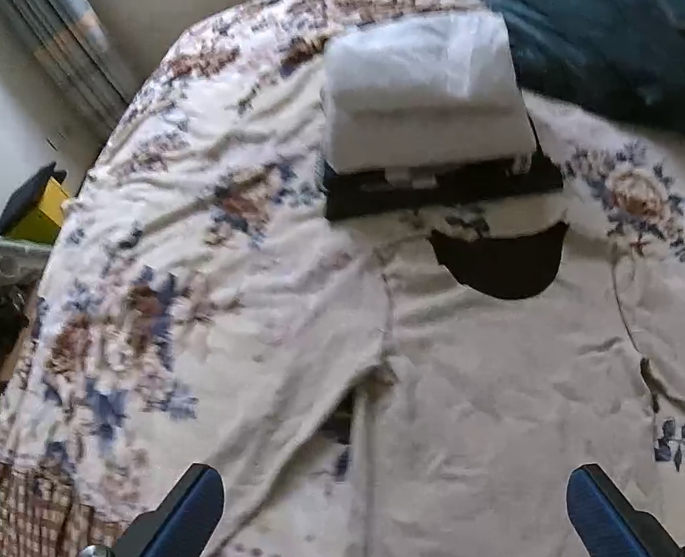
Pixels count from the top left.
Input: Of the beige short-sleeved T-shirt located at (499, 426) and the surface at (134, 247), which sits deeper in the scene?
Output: surface at (134, 247)
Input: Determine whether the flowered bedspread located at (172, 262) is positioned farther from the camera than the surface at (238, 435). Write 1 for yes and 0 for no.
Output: 1
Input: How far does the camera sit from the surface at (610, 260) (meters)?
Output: 0.355
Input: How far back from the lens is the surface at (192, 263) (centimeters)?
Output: 50.9
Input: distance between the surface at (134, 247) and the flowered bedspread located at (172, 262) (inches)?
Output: 4.3
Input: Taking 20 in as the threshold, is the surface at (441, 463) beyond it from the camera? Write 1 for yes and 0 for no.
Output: 0
